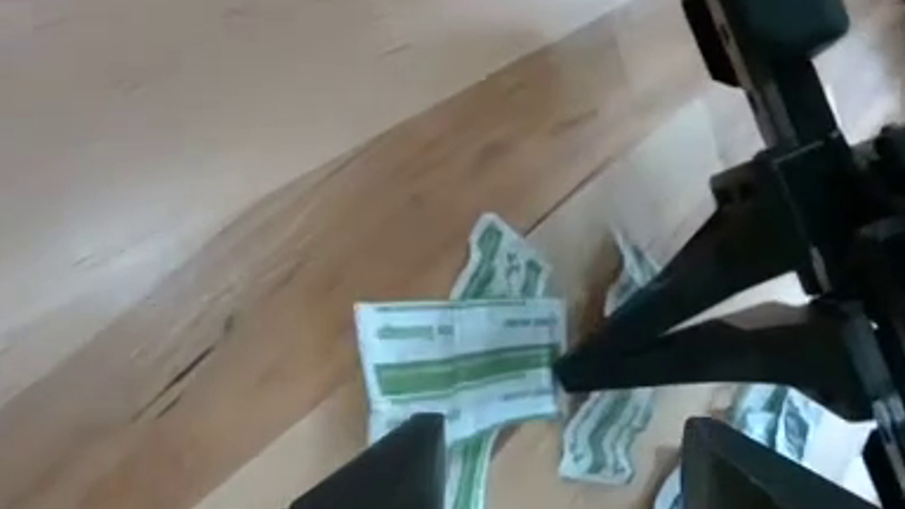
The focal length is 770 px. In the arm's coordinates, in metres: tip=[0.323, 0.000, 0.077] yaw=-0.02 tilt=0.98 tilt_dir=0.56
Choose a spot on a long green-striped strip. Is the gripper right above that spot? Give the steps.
Long green-striped strip: pixel (415, 378)
Going straight down, the gripper lands at: (270, 445)
Offset right in the image ≈ 0.038 m
Offset up in the image ≈ 0.015 m
Image right, in the arm's axes = (cos(yaw), sin(yaw)) = (cos(-0.02), sin(-0.02)) = (1.000, -0.020)
Image up, in the arm's axes = (-sin(yaw), cos(yaw)) = (0.020, 1.000)
Move = offset right * image right + offset up * image up = 0.038 * (1.000, -0.020) + 0.015 * (0.020, 1.000) = (0.038, 0.014) m
Goal = tip + move = (0.323, 0.000) + (0.038, 0.014) = (0.361, 0.014) m
Length of the move = sqrt(0.038^2 + 0.014^2) = 0.040 m
Lined up (within 0.02 m)? 0.040 >= 0.02, so no
